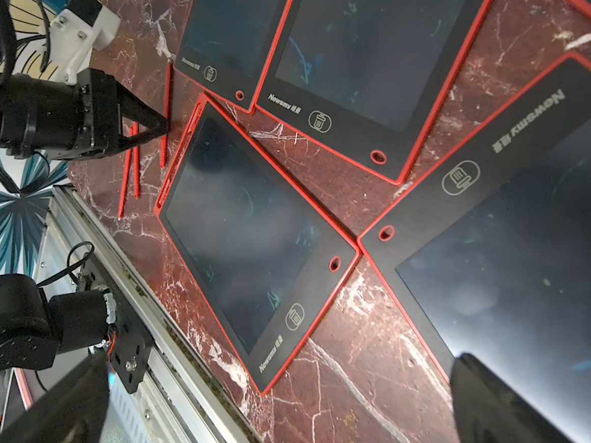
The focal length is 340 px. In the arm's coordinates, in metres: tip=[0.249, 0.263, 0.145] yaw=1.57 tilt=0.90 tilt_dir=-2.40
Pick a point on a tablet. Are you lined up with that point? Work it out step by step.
Tablet: at (572, 257)
Spot straight below the gripper: (428, 300)
Gap right in the image ≈ 0.064 m
Gap up in the image ≈ 0.026 m
Image right, in the arm's axes = (cos(yaw), sin(yaw)) = (cos(1.57), sin(1.57)) = (0.001, 1.000)
Image up, in the arm's axes = (-sin(yaw), cos(yaw)) = (-1.000, 0.001)
Move = gap right × image right + gap up × image up = 0.064 × (0.001, 1.000) + 0.026 × (-1.000, 0.001) = (-0.026, 0.064) m
New position = tip + move = (0.249, 0.263) + (-0.026, 0.064) = (0.223, 0.327) m
Distance to move = √((-0.026)² + 0.064²) = 0.069 m
Lined up (within 0.02 m)? 0.069 ≥ 0.02, so no
